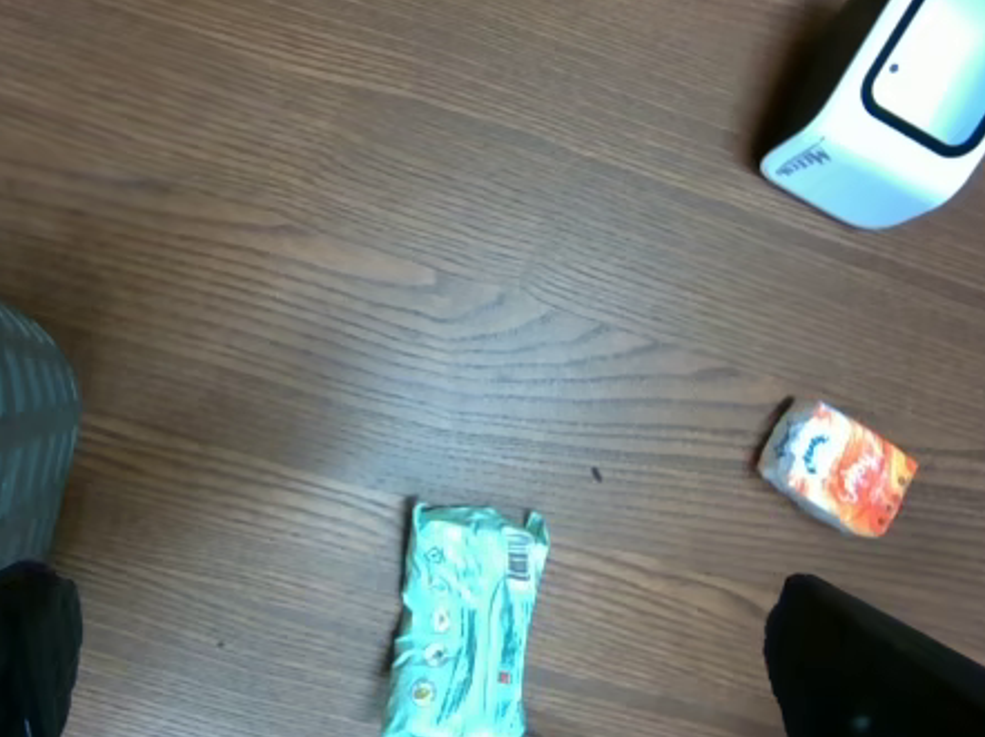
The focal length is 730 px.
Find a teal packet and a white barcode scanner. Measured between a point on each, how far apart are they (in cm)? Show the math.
Teal packet: pixel (473, 553), depth ≈ 37.1 cm
White barcode scanner: pixel (943, 36), depth ≈ 35.6 cm
Difference across the image ≈ 35.0 cm
Depth difference = 37.1 - 35.6 = 1.5 cm
Total distance = √(difference across the image² + depth difference²) = √(35.0² + 1.5²) = 35.0 cm
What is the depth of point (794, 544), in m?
0.425
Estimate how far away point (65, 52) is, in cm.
37.1
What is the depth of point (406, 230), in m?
0.395
